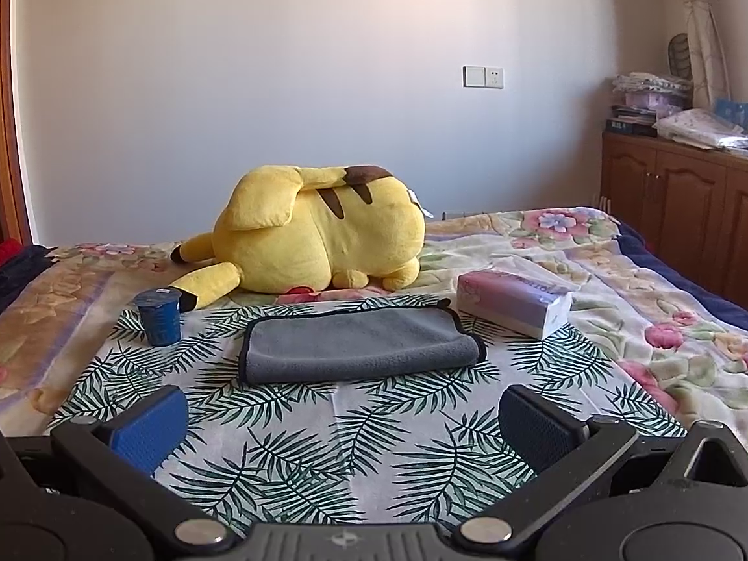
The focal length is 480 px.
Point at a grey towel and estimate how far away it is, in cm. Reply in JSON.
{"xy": [394, 339], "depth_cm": 62.8}
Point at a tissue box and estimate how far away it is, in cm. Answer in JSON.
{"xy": [528, 307], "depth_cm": 63.3}
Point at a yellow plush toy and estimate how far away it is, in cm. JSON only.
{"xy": [315, 228], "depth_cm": 85.4}
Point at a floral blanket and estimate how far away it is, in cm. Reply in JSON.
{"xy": [693, 362], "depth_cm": 55.6}
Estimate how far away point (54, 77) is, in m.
1.597
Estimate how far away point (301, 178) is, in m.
0.856
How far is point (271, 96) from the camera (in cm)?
173.8
